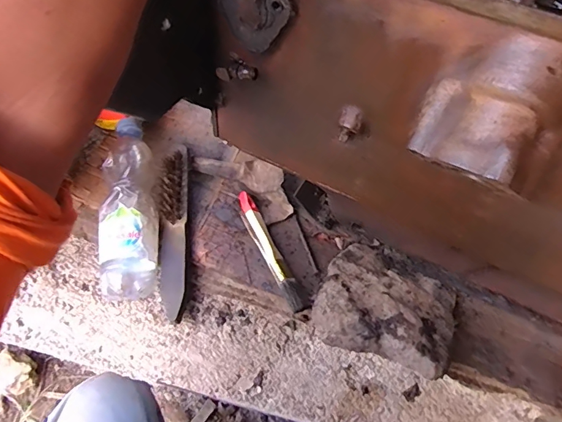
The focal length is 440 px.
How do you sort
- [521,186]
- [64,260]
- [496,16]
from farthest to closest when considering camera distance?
[64,260] > [521,186] > [496,16]

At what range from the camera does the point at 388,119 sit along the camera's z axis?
359 mm

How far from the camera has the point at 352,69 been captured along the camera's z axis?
1.122 feet

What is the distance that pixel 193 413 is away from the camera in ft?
2.687

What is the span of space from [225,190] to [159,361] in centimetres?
23.2

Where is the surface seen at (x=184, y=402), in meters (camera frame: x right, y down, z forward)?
(-0.180, 0.357, 0.823)

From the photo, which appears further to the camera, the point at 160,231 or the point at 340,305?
the point at 160,231

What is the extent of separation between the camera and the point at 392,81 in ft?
1.086

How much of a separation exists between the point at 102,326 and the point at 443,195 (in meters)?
0.422

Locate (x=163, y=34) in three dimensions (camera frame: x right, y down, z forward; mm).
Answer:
(-88, -132, 330)

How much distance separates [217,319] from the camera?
0.534 m

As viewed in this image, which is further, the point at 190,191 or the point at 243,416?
the point at 243,416

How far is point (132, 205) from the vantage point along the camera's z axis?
519 millimetres

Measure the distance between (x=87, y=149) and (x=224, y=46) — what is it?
1.151 feet

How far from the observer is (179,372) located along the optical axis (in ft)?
1.793

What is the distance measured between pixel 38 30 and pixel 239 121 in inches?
11.89

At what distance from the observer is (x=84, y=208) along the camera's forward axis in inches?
22.73

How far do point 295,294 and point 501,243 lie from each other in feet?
0.706

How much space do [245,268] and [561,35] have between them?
0.395m

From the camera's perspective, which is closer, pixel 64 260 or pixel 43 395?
pixel 64 260

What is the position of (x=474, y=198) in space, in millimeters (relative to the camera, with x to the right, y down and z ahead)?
(159, -10, 371)

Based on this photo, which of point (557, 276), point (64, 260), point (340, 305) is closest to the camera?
point (557, 276)

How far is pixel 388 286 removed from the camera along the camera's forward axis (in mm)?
491
